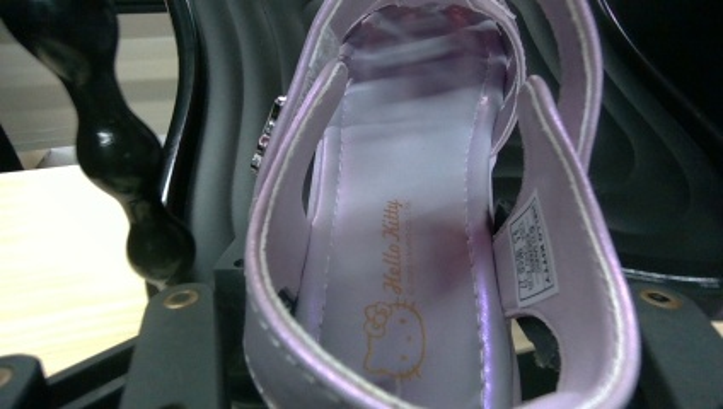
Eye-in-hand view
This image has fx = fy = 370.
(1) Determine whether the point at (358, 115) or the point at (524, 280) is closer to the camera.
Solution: The point at (524, 280)
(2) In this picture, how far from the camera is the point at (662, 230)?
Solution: 6.7in
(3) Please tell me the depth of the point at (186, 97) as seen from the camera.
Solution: 6.6in
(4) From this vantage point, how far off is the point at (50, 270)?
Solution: 11.0in
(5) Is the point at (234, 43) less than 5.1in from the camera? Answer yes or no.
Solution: No
